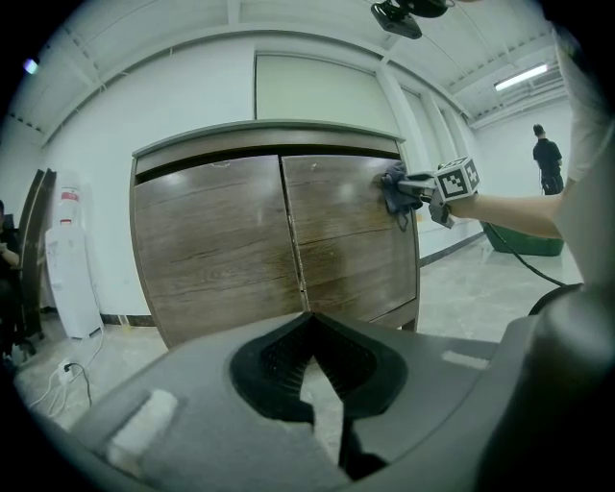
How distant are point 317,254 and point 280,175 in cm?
19.1

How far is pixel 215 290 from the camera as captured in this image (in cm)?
26.5

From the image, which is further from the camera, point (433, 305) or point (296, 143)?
point (433, 305)

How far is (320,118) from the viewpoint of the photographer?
1011 mm

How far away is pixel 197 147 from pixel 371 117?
1.665 metres

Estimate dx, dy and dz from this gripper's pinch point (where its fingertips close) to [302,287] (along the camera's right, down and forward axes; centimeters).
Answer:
(-2.3, 4.7, 20.3)

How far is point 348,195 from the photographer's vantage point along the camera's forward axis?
1.091 ft

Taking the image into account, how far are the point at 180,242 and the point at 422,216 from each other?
178.3 centimetres

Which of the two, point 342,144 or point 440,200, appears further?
point 342,144

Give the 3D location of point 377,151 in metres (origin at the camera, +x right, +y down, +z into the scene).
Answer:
(0.199, -0.267, 0.356)

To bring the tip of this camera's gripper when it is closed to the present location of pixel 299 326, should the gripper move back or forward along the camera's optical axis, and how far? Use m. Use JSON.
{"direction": "back", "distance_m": 0.024}

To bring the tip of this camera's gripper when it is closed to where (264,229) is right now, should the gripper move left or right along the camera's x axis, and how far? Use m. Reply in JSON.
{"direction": "left", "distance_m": 0.098}

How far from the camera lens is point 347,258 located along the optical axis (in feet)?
1.101

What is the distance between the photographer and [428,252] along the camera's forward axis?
113.2 cm

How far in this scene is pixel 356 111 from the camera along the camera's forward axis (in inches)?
43.21

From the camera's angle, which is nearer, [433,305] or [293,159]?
[293,159]

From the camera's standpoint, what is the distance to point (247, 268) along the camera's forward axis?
11.11 inches

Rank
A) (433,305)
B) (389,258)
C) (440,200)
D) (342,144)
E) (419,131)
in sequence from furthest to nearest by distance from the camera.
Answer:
(419,131) → (433,305) → (389,258) → (342,144) → (440,200)

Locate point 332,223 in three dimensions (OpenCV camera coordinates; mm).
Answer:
(55, -44, 324)

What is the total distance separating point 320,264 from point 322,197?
0.152 meters

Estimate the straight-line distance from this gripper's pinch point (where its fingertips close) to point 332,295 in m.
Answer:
0.236

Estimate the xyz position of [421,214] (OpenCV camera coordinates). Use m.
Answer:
(1.170, -0.293, 1.267)

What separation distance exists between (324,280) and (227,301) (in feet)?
0.719

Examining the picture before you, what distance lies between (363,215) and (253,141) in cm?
31.2

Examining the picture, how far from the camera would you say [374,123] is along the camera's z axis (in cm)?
115.0

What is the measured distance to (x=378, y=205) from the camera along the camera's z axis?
35.4cm

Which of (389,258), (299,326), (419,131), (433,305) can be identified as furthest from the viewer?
(419,131)
